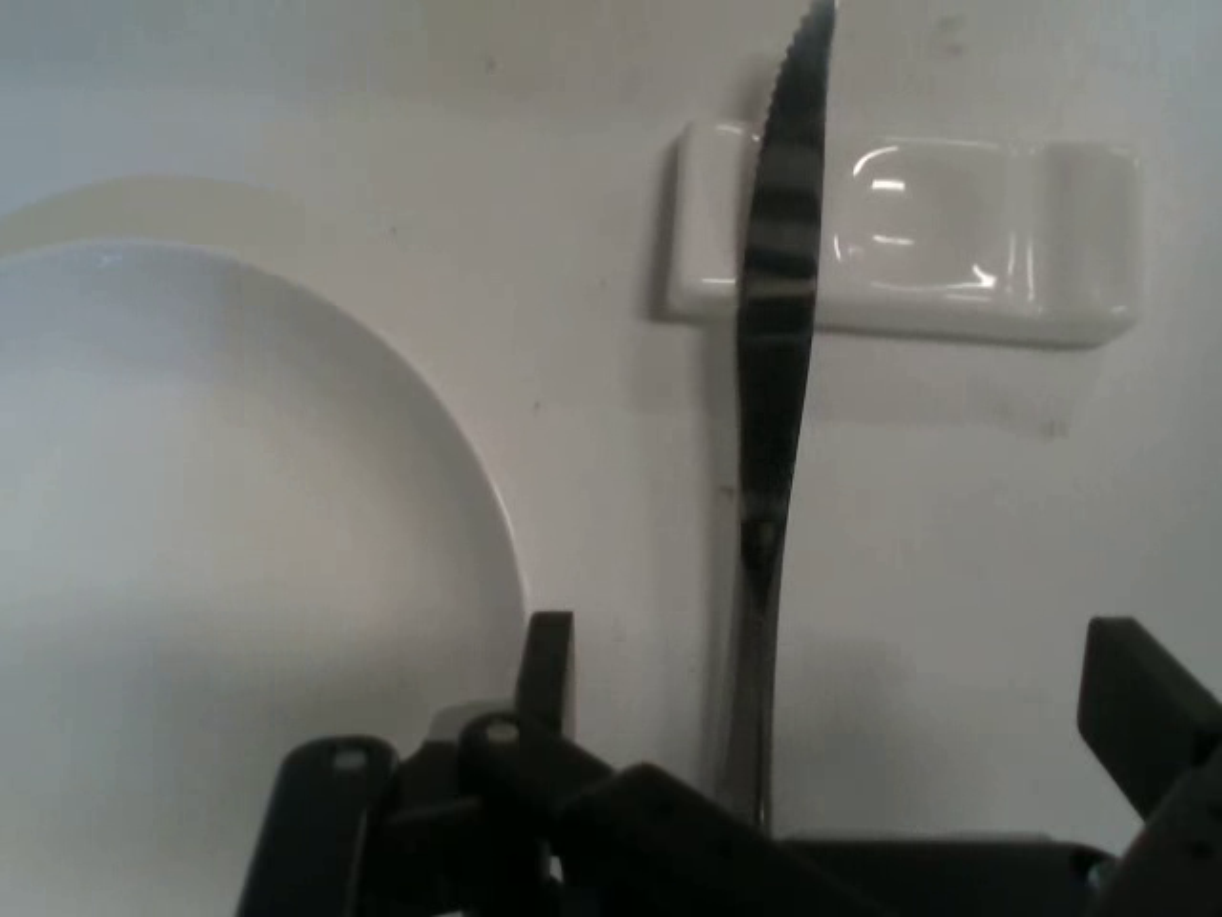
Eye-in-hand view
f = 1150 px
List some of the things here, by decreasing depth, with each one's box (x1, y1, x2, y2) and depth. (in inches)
white round plate: [0, 243, 523, 917], 10.9 in
white ceramic cutlery rest: [668, 122, 1144, 348], 10.3 in
silver table knife: [718, 0, 836, 829], 10.2 in

